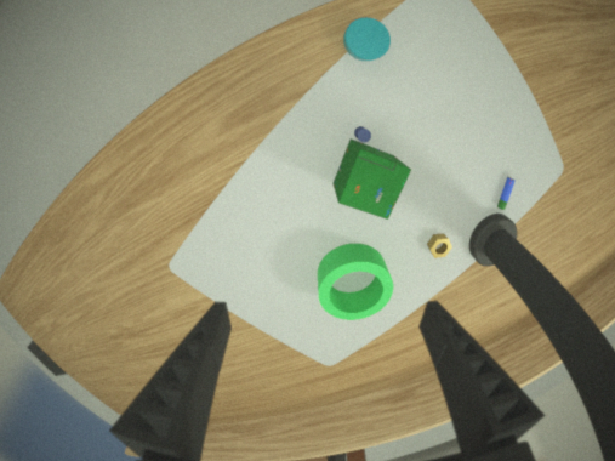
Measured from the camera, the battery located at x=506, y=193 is 14 inches away.
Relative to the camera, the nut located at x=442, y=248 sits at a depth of 16 inches.
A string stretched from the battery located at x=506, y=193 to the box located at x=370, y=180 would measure 9 inches.
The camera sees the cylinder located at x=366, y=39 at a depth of 10 inches.
